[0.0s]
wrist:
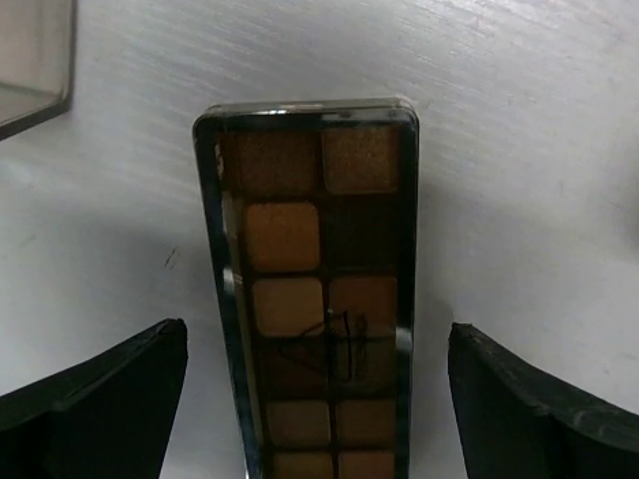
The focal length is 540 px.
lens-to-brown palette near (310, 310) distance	14.9 centimetres
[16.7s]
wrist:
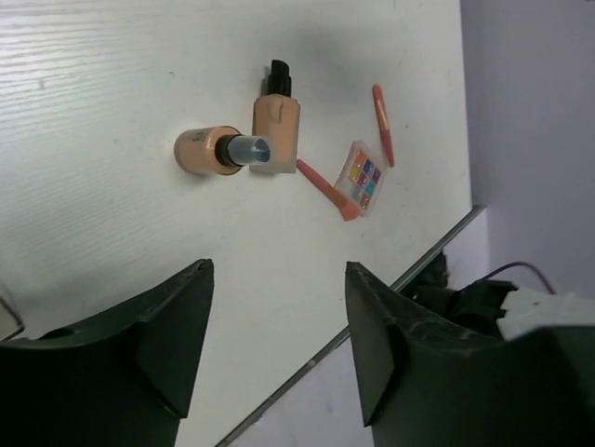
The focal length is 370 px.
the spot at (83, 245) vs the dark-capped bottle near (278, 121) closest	The spot at (83, 245)
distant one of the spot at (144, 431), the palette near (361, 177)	The palette near (361, 177)
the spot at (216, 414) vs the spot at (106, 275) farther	The spot at (216, 414)
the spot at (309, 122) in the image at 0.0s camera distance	12.9 centimetres
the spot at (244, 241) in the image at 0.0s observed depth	14.2 centimetres
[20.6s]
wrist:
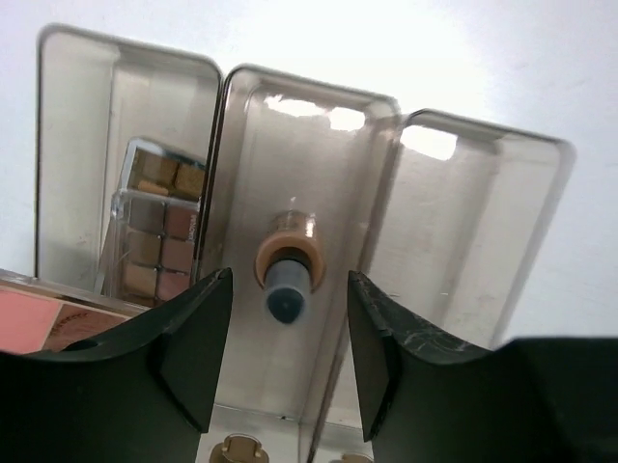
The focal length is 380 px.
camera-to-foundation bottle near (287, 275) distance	15.7 centimetres
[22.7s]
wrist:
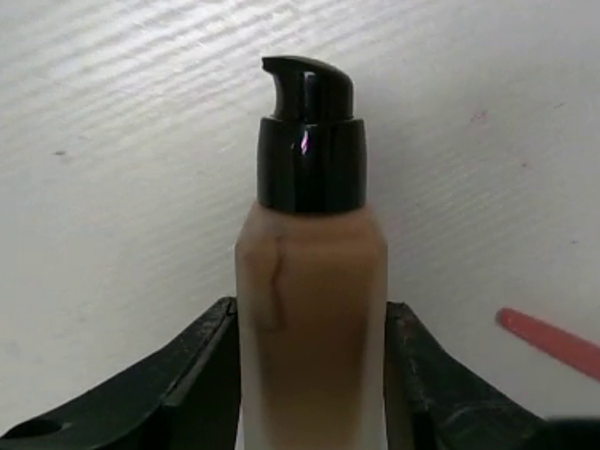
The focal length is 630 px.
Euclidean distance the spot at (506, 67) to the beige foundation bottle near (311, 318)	10.9 centimetres
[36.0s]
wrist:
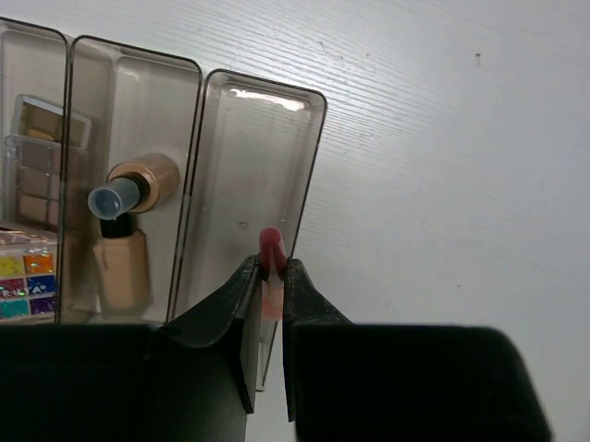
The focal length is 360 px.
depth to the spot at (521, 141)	30.4 centimetres
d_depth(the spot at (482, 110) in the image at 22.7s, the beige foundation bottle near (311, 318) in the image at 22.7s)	6.5 centimetres
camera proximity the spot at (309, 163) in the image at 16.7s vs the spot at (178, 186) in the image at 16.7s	The spot at (178, 186) in the image at 16.7s
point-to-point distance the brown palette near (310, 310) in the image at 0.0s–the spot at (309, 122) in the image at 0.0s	5.2 centimetres
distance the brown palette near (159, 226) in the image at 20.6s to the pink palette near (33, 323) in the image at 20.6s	7.8 centimetres
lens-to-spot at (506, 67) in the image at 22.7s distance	18.8 centimetres
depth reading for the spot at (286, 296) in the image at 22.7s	12.4 centimetres
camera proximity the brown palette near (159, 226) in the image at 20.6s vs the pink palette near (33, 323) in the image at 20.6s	The pink palette
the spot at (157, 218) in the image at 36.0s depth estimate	30.5 centimetres
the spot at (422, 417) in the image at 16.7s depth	6.4 centimetres
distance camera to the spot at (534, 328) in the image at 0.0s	15.5 centimetres
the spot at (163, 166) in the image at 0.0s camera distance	14.1 centimetres
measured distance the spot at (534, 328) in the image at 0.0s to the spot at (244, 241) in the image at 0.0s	8.8 centimetres
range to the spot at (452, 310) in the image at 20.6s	25.5 centimetres
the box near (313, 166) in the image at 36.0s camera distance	29.7 centimetres
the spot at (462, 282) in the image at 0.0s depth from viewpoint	15.1 centimetres
